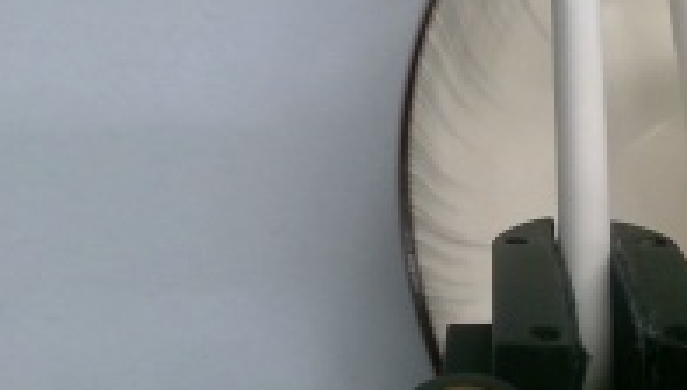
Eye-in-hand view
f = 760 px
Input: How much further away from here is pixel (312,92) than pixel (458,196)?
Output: About 2.2 cm further away.
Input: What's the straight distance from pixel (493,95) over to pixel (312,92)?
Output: Roughly 3.6 cm in a straight line.
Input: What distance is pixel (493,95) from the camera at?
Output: It's about 14.1 cm away.
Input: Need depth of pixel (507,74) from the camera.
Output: Depth: 14.3 cm.
